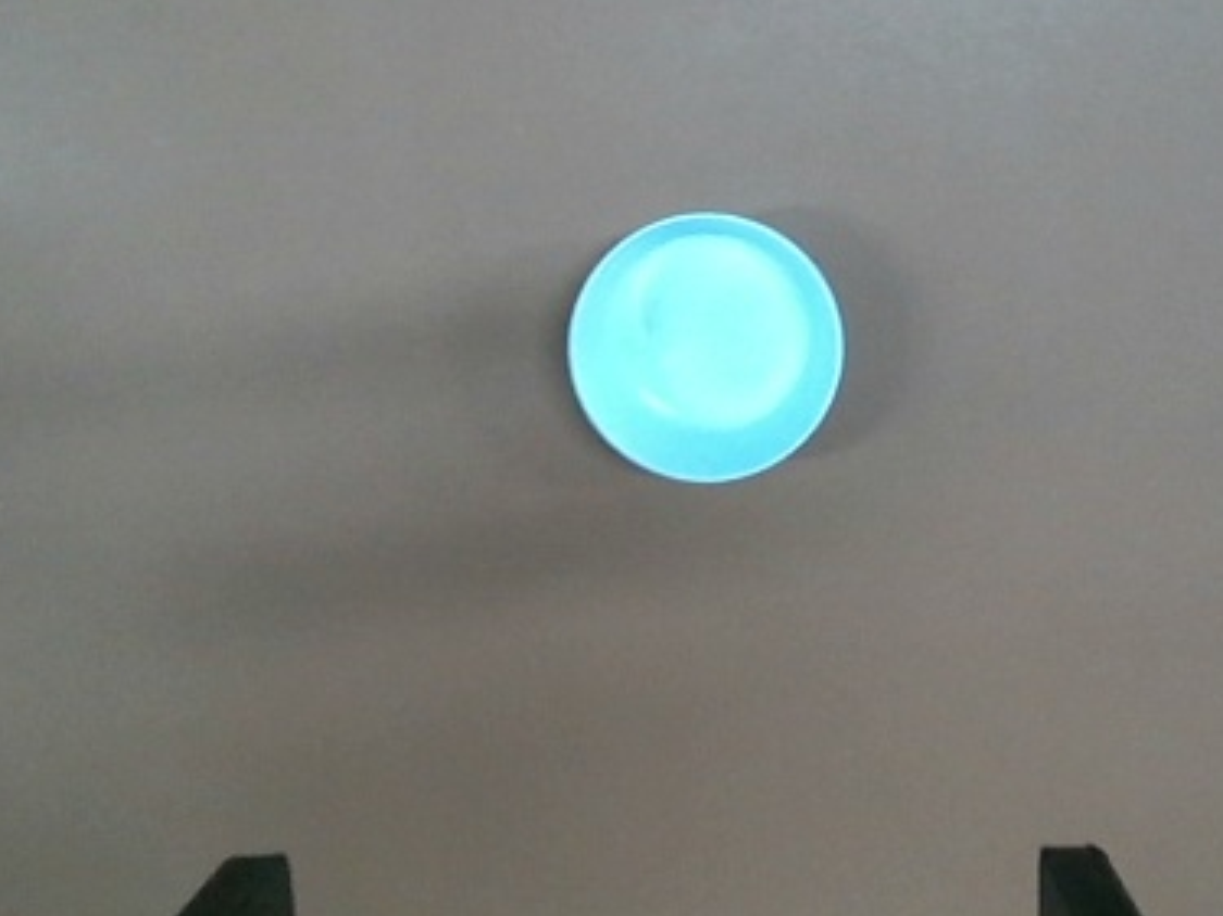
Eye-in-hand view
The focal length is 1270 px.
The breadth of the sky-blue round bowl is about 5 in.
